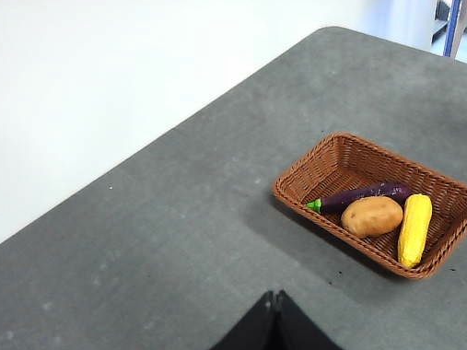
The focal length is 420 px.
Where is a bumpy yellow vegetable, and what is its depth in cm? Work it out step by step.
Location: (414, 229)
Opposite edges: (401, 228), (427, 233)
Apparent span = √((427 - 401)² + (233 - 228)²) = 26 px
True span ≈ 3.8 cm
Distance from the camera = focal length · true span / apparent span = 420 · 3.8 / 26 = 61.4 cm
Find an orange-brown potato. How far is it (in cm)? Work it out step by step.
Location: (370, 215)
Opposite edges: (340, 220), (403, 213)
Apparent span = √((403 - 340)² + (220 - 213)²) = 63 px
True span ≈ 9.6 cm
Distance from the camera = focal length · true span / apparent span = 420 · 9.6 / 63 = 64.0 cm
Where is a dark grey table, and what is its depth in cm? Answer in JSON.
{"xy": [157, 247], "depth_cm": 72.5}
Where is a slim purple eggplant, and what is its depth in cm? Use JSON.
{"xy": [361, 195], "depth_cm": 68.5}
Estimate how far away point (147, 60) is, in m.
0.811
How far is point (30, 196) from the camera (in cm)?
77.4
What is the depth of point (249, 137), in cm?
88.4
